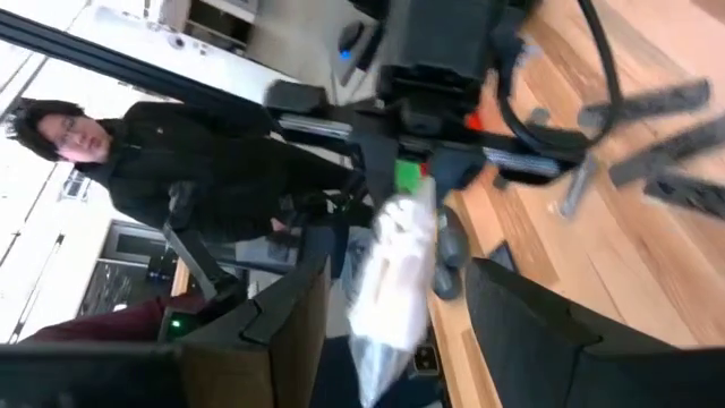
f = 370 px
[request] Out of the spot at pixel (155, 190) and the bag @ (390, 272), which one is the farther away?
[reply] The spot at pixel (155, 190)
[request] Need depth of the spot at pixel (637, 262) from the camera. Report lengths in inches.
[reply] 14.6 inches
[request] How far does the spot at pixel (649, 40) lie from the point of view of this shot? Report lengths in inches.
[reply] 16.2 inches
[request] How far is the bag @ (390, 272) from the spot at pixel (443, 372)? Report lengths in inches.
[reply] 18.8 inches
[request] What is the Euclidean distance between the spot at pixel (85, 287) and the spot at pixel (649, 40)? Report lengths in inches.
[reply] 207.8 inches
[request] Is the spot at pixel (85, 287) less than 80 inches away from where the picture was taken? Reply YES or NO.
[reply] NO
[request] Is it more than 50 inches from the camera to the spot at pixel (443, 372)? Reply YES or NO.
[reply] NO
